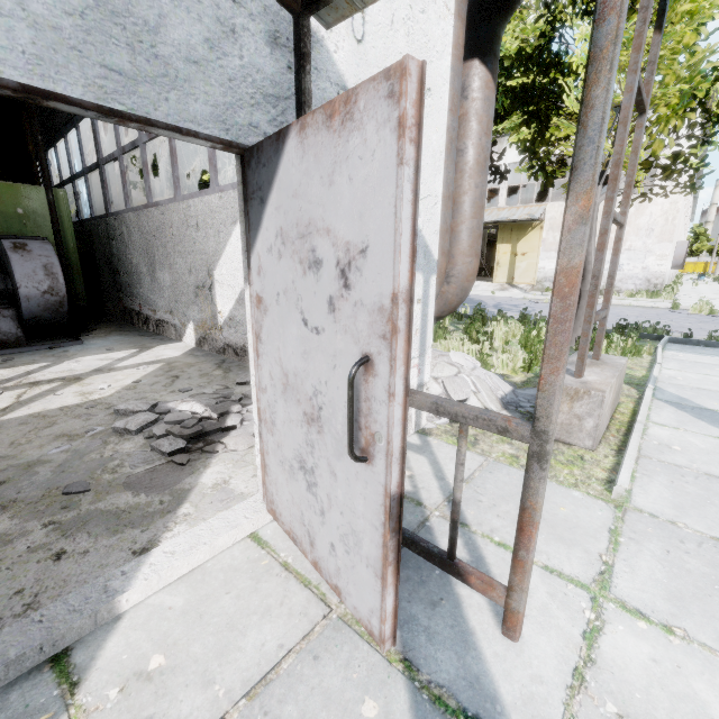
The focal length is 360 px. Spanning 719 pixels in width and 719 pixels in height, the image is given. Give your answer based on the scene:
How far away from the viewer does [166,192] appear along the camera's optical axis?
81.5 feet

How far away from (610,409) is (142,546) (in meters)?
4.42

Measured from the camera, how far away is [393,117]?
1.05 metres

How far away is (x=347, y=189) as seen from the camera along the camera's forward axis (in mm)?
1266

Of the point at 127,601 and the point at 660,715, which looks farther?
the point at 127,601

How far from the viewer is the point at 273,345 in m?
1.94

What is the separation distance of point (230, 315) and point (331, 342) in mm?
4852

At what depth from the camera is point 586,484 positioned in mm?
2922

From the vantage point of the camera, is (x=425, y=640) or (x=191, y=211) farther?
(x=191, y=211)

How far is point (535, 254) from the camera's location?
23.3 m

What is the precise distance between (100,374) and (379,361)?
18.0 feet

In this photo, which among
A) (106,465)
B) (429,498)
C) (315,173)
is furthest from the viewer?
(106,465)

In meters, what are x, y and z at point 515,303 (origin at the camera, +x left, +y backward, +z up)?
(-6.95, -16.05, 2.48)

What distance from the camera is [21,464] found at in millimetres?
2922

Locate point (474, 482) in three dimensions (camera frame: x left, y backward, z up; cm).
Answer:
(-94, -293, -100)

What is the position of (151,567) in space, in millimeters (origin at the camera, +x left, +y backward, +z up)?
(1137, -1961, -1137)

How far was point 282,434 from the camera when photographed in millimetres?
2027

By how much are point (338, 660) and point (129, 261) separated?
9.36m

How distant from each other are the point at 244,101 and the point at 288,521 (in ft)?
7.57

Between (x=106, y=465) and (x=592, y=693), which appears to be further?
(x=106, y=465)

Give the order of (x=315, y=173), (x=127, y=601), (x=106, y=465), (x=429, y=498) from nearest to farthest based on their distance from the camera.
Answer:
(x=315, y=173), (x=127, y=601), (x=429, y=498), (x=106, y=465)

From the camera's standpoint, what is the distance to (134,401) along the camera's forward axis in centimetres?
396

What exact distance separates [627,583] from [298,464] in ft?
6.44
